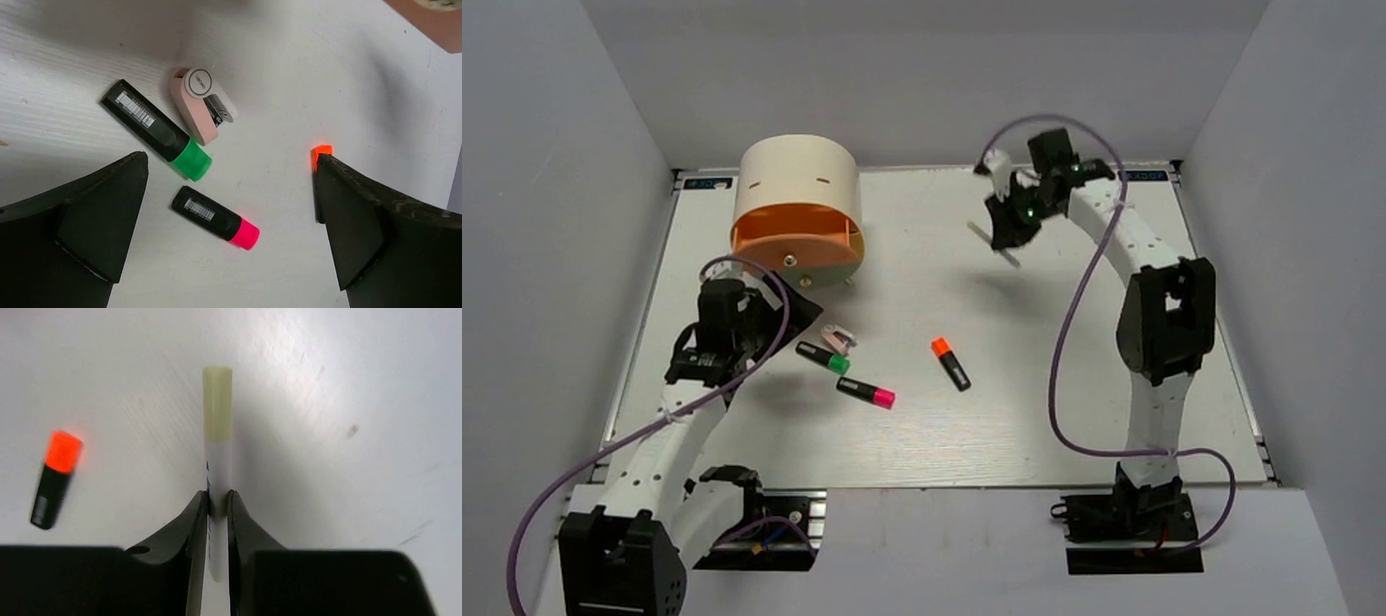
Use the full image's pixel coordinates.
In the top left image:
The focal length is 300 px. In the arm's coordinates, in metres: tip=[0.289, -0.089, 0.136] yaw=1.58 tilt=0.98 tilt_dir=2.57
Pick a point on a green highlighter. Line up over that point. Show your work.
Green highlighter: pixel (154, 130)
Where the gripper would land: (146, 134)
Offset right in the picture: about 0.007 m
Offset up in the picture: about 0.002 m
Picture right, in the arm's axes = (cos(yaw), sin(yaw)) = (cos(1.58), sin(1.58)) = (-0.009, 1.000)
Picture up, in the arm's axes = (-sin(yaw), cos(yaw)) = (-1.000, -0.009)
Move = offset right * picture right + offset up * picture up = 0.007 * (-0.009, 1.000) + 0.002 * (-1.000, -0.009) = (-0.002, 0.007) m
Goal = tip + move = (0.289, -0.089) + (-0.002, 0.007) = (0.287, -0.082) m
Length of the move = sqrt((-0.002)^2 + 0.007^2) = 0.007 m
Lined up already (within 0.02 m)? 0.007 < 0.02, so yes
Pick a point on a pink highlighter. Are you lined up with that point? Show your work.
Pink highlighter: pixel (214, 217)
Where the gripper would land: (146, 134)
Offset right in the picture: about 0.063 m
Offset up in the picture: about -0.086 m
Picture right, in the arm's axes = (cos(yaw), sin(yaw)) = (cos(1.58), sin(1.58)) = (-0.009, 1.000)
Picture up, in the arm's axes = (-sin(yaw), cos(yaw)) = (-1.000, -0.009)
Move = offset right * picture right + offset up * picture up = 0.063 * (-0.009, 1.000) + (-0.086) * (-1.000, -0.009) = (0.085, 0.064) m
Goal = tip + move = (0.289, -0.089) + (0.085, 0.064) = (0.374, -0.025) m
Length of the move = sqrt(0.085^2 + 0.064^2) = 0.106 m
Lined up (within 0.02 m)? 0.106 >= 0.02, so no
